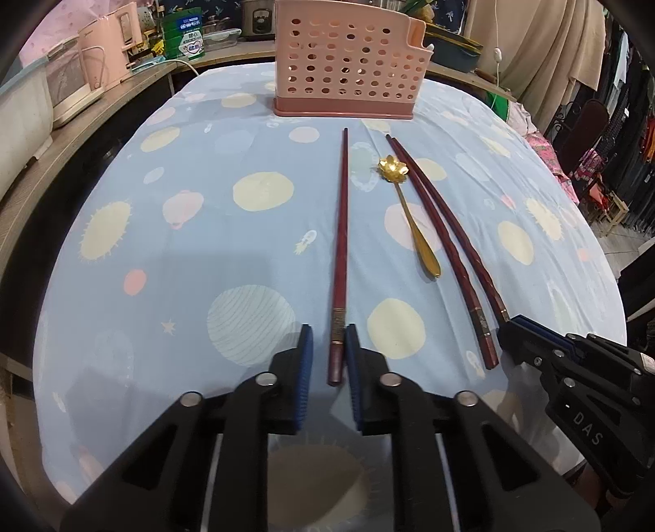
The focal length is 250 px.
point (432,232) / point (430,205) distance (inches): 1
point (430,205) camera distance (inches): 7
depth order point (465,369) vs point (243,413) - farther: point (465,369)
